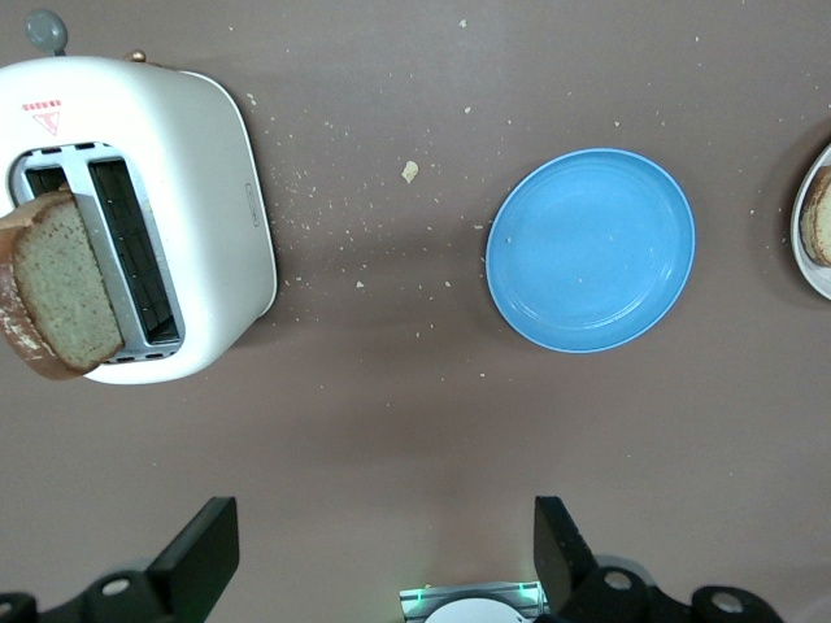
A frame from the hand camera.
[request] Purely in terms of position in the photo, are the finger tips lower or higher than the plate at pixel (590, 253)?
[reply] lower
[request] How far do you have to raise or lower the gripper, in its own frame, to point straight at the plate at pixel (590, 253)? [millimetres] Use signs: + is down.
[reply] -96
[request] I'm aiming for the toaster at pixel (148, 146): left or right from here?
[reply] left
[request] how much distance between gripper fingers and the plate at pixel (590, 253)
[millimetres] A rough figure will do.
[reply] 395
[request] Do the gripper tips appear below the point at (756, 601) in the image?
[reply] no
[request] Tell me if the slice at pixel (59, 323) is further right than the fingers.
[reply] no
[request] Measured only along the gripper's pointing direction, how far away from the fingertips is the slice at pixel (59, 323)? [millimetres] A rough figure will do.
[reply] 139
